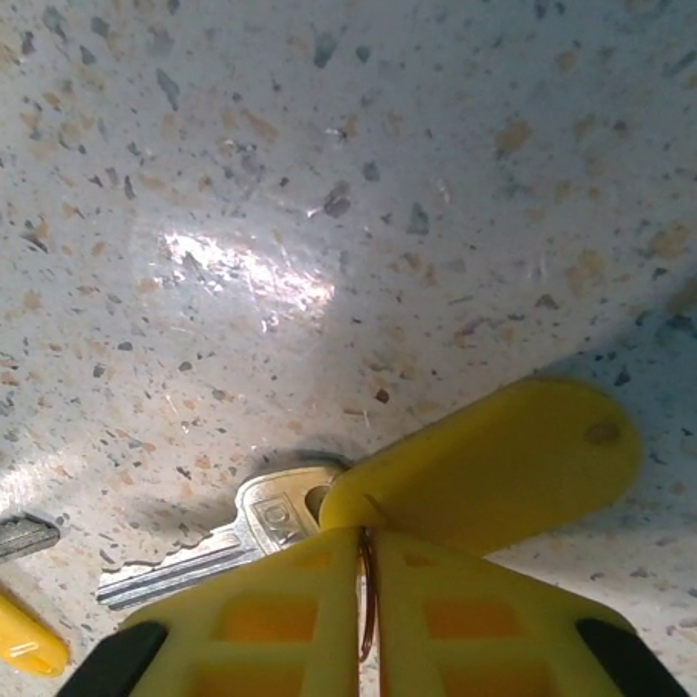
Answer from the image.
**Question:** In a Ken Burns effect going from the yellow tag near (495, 458) to the key near (222, 544), does the view drift right or left?
**Answer:** left

**Question:** Which way would a fan aimed from the key near (222, 544) at the yellow tag near (495, 458) push the air, right or left as seen by the camera?
**Answer:** right

